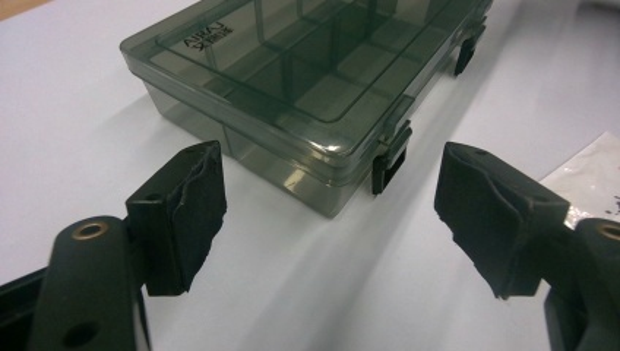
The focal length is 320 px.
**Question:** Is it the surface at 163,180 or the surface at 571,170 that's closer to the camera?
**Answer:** The surface at 163,180

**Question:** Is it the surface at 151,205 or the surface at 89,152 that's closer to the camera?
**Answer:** The surface at 151,205

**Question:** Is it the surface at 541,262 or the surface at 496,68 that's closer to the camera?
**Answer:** The surface at 541,262

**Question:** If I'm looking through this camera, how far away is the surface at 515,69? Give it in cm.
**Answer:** About 22.5 cm

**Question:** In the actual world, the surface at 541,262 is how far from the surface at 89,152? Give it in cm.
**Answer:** About 20.6 cm

